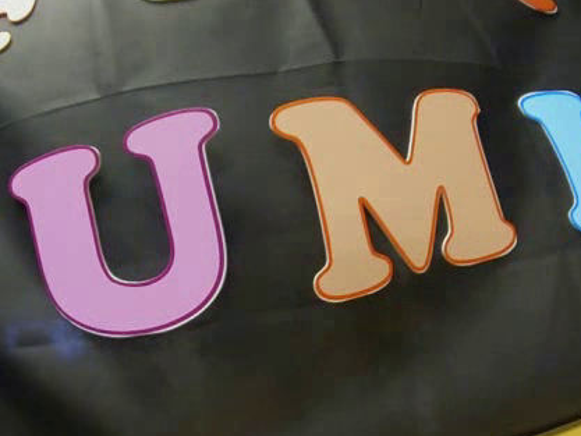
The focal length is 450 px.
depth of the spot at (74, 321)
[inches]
20.8
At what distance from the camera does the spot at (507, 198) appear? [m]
0.631
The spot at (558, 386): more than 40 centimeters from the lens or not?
yep
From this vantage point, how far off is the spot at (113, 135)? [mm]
578
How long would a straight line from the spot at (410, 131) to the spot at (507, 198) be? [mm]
185
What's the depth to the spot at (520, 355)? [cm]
58.7
